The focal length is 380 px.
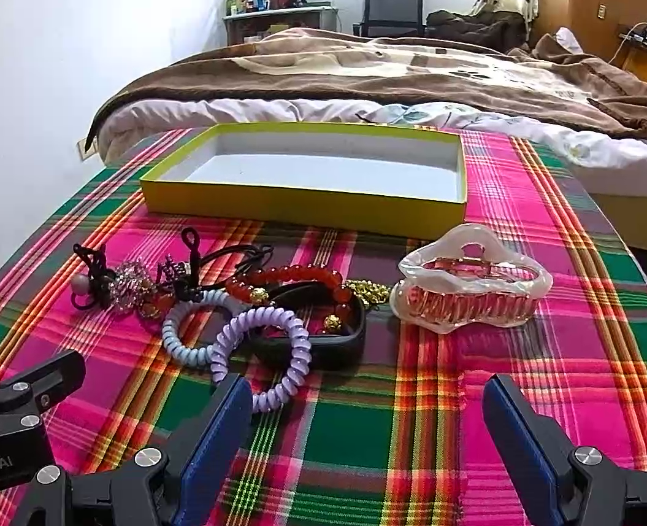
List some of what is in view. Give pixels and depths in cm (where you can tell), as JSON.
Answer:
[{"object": "bed", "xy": [398, 80], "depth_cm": 89.4}, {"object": "plaid-covered table", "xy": [417, 485], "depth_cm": 13.3}, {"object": "purple spiral tie", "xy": [264, 350]}, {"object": "shallow yellow box", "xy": [306, 199], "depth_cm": 27.3}]

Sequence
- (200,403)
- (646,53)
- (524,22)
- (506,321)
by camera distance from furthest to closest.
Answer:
(524,22), (646,53), (506,321), (200,403)

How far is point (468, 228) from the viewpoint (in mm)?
200

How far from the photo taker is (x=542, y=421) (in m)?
0.077

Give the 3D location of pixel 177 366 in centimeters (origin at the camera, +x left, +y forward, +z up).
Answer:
(8.2, 19.2, -5.5)

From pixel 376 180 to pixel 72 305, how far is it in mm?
281

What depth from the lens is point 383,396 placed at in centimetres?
17.1

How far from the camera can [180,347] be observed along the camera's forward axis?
0.192 meters

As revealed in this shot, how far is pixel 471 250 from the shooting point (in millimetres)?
207

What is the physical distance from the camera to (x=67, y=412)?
0.166 meters

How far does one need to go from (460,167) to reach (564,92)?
44.15 inches

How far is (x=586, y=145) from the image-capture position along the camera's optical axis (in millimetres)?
632

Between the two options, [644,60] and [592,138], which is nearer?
[592,138]

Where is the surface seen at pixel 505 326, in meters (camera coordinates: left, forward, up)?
(-0.104, 0.197, -0.036)

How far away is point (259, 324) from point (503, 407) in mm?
123

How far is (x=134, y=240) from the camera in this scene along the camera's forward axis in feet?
0.969

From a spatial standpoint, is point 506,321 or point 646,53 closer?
point 506,321

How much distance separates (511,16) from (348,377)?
9.124 feet
